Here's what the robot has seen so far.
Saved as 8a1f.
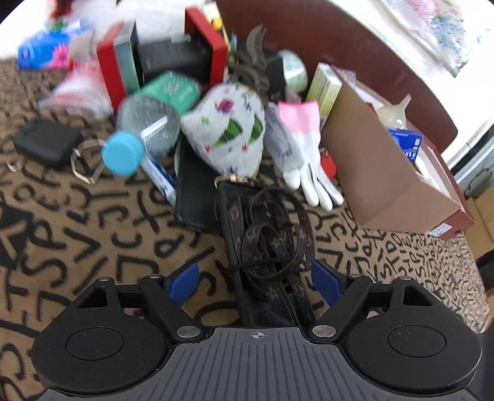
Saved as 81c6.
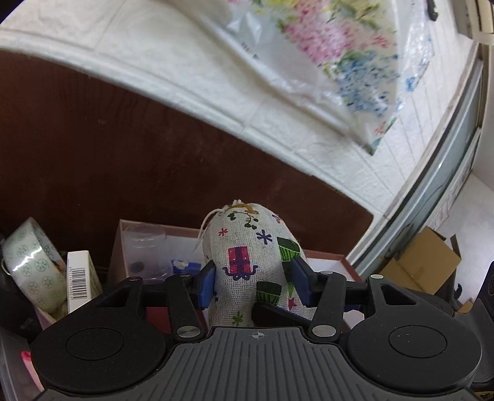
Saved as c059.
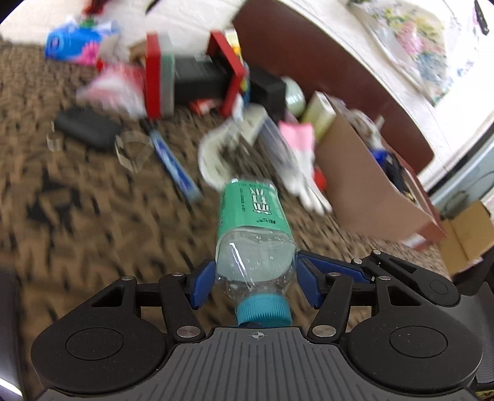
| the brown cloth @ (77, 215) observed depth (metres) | 0.153 |
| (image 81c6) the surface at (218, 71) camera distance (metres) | 0.215 |
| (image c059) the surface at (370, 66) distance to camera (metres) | 0.464 |
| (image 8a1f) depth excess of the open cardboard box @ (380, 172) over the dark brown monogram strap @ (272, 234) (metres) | 0.123 |
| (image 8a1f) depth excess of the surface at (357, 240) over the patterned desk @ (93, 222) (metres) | 0.129 |
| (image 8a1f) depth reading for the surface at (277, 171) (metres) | 0.293 |
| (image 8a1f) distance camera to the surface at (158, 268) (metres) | 0.163 |
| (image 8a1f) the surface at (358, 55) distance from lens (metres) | 0.378 |
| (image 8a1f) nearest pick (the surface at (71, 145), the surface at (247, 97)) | surface at (71, 145) |
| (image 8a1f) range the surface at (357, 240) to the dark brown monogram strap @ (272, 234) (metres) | 0.178 |
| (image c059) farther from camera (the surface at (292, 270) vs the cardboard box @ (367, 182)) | cardboard box @ (367, 182) |
